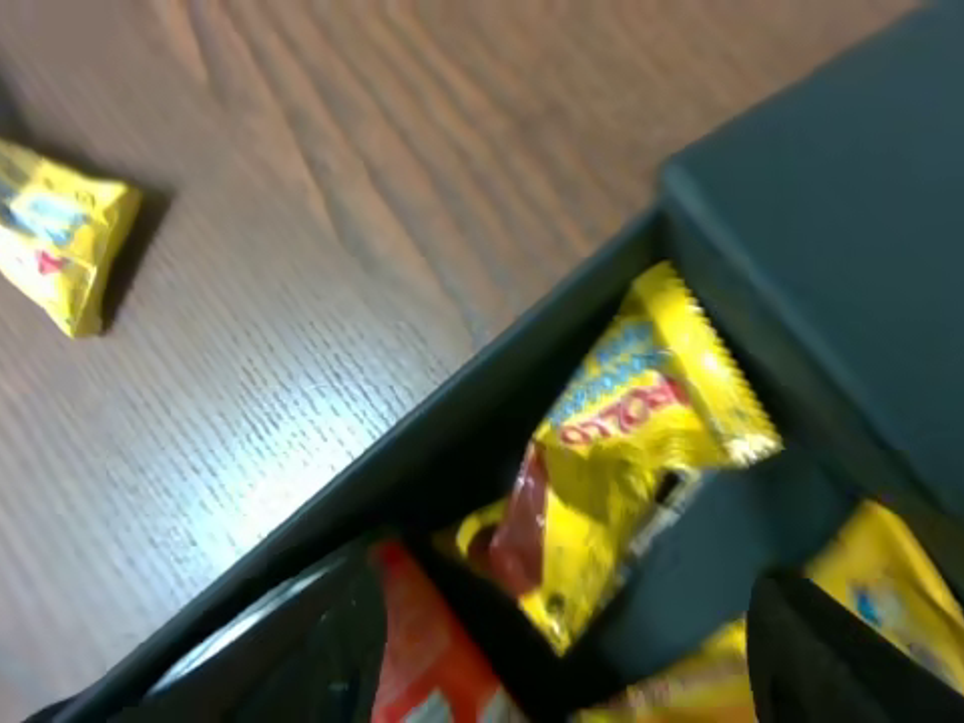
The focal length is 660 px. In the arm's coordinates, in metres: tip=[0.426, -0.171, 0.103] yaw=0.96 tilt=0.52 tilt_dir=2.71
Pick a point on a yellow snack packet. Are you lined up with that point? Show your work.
Yellow snack packet: at (657, 418)
Where the gripper would land: (584, 513)
Offset right in the picture ≈ 0.017 m
Offset up in the picture ≈ 0.024 m
Picture right, in the arm's axes = (cos(yaw), sin(yaw)) = (cos(0.96), sin(0.96)) = (0.574, 0.819)
Picture up, in the arm's axes = (-sin(yaw), cos(yaw)) = (-0.819, 0.574)
Move = offset right × picture right + offset up × picture up = 0.017 × (0.574, 0.819) + 0.024 × (-0.819, 0.574) = (-0.010, 0.028) m
Target = tip + move = (0.426, -0.171) + (-0.010, 0.028) = (0.416, -0.143) m
Distance to move = √((-0.010)² + 0.028²) = 0.030 m
Lined up (within 0.02 m)? 0.030 ≥ 0.02, so no
